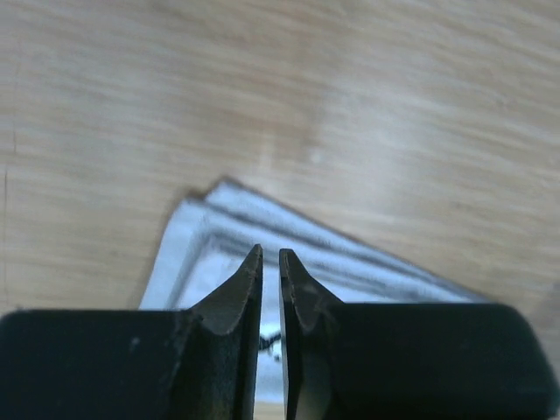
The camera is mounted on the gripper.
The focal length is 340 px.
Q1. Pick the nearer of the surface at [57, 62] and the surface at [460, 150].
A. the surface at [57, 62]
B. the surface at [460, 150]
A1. A. the surface at [57, 62]

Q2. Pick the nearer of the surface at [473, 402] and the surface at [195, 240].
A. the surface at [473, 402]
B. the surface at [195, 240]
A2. A. the surface at [473, 402]

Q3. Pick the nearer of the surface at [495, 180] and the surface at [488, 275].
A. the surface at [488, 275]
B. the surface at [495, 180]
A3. B. the surface at [495, 180]

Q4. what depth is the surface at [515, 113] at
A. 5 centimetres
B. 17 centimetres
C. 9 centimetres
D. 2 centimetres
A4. B. 17 centimetres

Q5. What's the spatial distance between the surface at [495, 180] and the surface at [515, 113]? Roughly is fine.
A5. 4 centimetres

